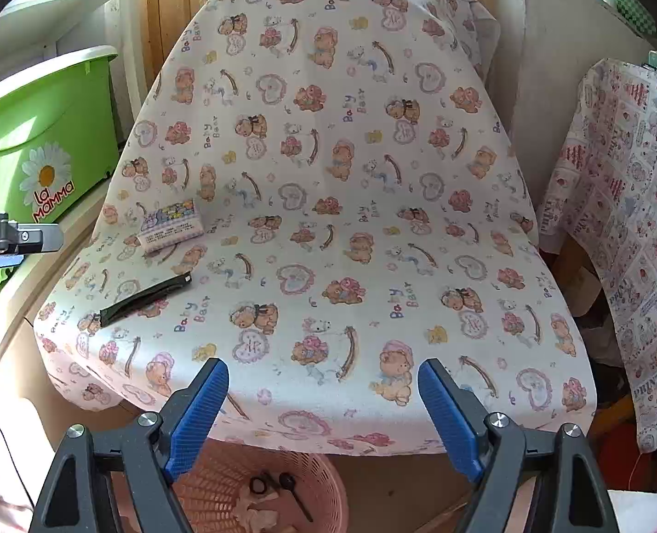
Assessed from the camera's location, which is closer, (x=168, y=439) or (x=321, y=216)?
(x=168, y=439)

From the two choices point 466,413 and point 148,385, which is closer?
point 466,413

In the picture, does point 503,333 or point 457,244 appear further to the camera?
point 457,244

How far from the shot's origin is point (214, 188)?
0.328 metres

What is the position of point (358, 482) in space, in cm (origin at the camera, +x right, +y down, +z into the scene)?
(6.0, 41.0, 42.1)

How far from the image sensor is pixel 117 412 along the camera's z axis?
0.393 metres

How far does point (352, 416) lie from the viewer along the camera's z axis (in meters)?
0.151

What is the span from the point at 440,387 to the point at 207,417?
85 mm

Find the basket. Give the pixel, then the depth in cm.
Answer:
[259,503], 38.2 cm

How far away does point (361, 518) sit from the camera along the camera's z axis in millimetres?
365

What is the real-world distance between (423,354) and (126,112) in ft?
2.204

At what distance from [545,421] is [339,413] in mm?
160

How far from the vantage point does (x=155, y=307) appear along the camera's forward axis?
0.212 m

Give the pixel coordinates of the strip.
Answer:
(144, 298)

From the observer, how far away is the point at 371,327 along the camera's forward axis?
200 mm

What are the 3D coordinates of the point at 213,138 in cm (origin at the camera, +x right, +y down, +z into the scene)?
(-13.7, -15.6, 29.5)

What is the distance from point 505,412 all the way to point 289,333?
0.163m

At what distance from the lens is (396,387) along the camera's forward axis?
0.535 feet

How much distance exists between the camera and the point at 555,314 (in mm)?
203
